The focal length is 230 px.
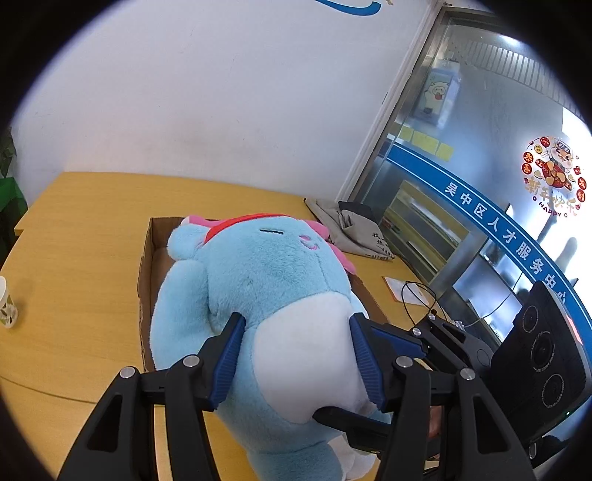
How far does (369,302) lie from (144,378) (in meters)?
0.461

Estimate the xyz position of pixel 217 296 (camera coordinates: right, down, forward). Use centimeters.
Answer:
(-4.0, 2.3, 11.1)

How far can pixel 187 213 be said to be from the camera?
57.7cm

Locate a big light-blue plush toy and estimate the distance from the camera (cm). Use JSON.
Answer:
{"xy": [258, 281], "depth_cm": 11.0}

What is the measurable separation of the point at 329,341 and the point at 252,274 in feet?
0.162

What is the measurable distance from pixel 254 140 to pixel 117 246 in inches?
24.73

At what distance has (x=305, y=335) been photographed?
0.319ft

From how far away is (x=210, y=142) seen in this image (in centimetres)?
72.8

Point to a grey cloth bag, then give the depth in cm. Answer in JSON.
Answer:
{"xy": [352, 229], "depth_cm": 78.2}

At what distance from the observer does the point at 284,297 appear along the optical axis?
10.7cm

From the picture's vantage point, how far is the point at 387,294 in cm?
64.0

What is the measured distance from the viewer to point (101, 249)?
1.132ft

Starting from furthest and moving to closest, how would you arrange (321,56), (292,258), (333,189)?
(333,189), (321,56), (292,258)

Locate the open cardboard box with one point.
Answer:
(147, 266)

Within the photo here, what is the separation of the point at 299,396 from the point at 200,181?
83.4cm

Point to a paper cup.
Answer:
(6, 307)

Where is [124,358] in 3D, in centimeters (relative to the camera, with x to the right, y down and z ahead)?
(-24.2, 15.2, 22.8)

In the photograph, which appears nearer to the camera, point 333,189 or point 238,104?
point 238,104

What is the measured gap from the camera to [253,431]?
86 mm

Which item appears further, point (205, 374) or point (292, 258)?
point (292, 258)

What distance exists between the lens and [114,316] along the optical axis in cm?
26.8
